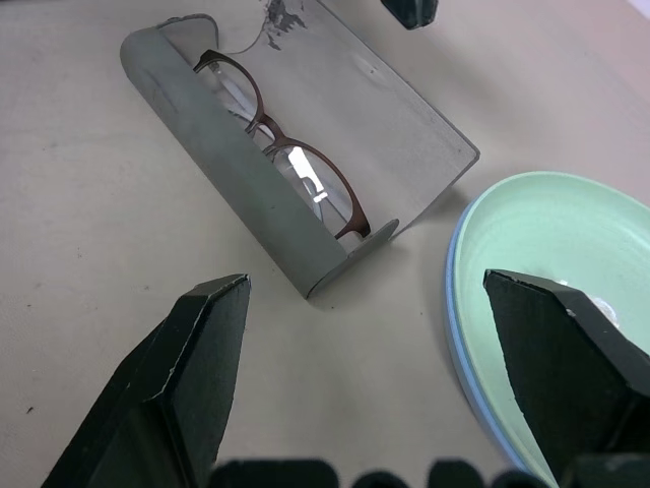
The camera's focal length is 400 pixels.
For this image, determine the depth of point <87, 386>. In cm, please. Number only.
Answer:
14.3
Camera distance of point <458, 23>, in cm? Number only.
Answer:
36.2
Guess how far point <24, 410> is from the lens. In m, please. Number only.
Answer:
0.134
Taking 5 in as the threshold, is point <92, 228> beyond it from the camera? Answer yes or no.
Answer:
Yes
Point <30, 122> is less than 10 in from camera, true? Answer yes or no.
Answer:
Yes
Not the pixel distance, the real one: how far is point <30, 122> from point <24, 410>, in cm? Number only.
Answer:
13.0
